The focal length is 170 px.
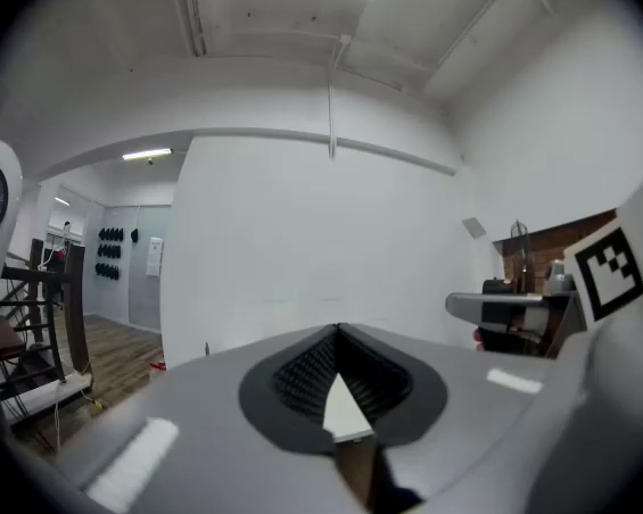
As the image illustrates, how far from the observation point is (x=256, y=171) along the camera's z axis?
3.161 ft

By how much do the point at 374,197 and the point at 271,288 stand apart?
0.88m

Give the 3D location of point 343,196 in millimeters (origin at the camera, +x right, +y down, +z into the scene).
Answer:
(138, -392, 1052)

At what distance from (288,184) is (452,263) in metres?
1.36

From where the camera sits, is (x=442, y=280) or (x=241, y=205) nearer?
(x=241, y=205)

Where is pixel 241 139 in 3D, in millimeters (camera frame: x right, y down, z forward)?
(-558, -798, 967)

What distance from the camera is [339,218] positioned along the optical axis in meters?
1.03

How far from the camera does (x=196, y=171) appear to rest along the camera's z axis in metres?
0.89

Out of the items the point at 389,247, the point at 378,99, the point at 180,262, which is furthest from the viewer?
the point at 378,99

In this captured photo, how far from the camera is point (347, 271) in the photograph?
3.286 feet

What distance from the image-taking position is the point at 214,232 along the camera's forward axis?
0.88 meters

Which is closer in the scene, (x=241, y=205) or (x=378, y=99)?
(x=241, y=205)

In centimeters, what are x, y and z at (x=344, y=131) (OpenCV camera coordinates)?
(16.1, -91.8, 105.8)

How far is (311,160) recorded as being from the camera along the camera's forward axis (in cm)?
104.0

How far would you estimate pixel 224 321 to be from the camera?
2.771 feet

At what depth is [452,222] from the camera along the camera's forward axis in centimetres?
122.6

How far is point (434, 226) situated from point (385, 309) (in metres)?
0.76

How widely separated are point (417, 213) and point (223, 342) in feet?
4.99

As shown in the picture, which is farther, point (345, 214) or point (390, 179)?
point (390, 179)

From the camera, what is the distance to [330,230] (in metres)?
1.01

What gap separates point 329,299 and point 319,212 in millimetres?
520

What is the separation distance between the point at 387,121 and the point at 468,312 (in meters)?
1.67

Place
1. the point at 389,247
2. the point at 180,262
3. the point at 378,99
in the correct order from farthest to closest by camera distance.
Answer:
the point at 378,99, the point at 389,247, the point at 180,262
